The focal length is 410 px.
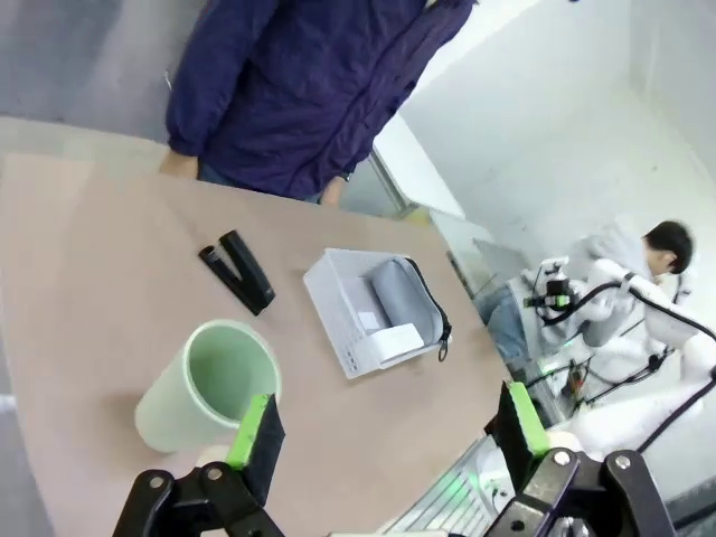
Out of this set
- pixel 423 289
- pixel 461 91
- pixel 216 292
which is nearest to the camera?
pixel 216 292

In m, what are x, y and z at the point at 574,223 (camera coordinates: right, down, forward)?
(1.656, -0.395, 2.793)

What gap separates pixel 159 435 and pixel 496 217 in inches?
126.38

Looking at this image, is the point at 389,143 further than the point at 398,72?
Yes

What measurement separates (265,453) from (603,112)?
3.43 m

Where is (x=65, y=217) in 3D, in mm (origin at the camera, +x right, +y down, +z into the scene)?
(-357, -70, 400)

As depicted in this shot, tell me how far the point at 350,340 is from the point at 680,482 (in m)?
3.07

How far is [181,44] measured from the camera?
2306 millimetres

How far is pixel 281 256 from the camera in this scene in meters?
0.68

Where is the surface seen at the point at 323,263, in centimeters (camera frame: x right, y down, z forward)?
(-5.6, -1.8, 65.5)

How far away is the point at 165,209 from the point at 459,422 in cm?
69.8

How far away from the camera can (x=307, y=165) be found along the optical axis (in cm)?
81.5

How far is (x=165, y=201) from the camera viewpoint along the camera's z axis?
0.54 m

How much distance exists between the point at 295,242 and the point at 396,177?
0.73m

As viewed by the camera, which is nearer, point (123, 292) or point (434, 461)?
point (123, 292)

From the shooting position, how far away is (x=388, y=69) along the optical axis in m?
0.67

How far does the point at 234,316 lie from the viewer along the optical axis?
0.54 metres

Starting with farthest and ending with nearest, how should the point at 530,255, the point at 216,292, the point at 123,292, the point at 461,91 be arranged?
the point at 530,255
the point at 461,91
the point at 216,292
the point at 123,292

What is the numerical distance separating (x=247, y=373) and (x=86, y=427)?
0.18 m

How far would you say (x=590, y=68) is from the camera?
2.24m

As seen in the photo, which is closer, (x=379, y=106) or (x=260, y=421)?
(x=260, y=421)

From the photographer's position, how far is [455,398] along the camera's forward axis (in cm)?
84.9

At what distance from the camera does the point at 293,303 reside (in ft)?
2.10
